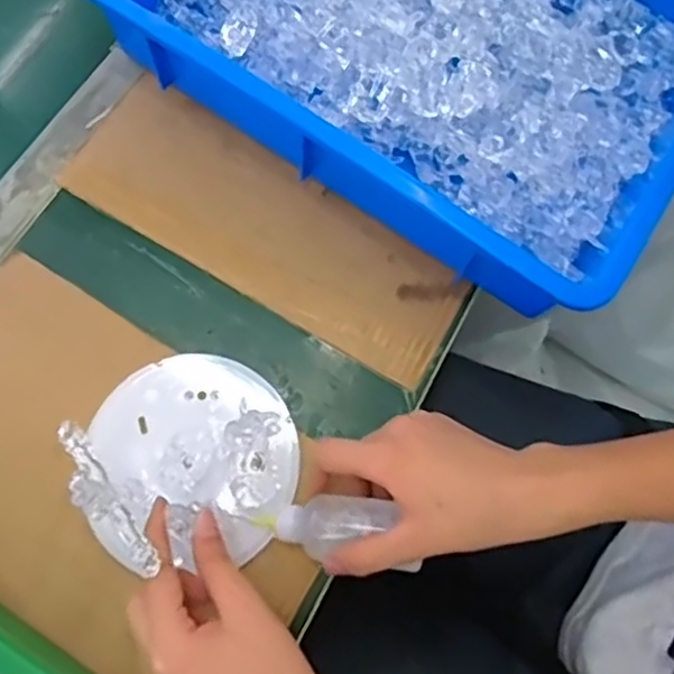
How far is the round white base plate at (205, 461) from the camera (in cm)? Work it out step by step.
Opposite edges: (89, 451), (301, 452)
Physical size ≈ 12.9 cm
Apparent size = √((301 - 89)² + (452 - 451)²) = 212 px
Focal length ≈ 690 px
Distance from the camera = focal length · physical size / apparent size = 690 · 12.9 / 212 = 42.0 cm
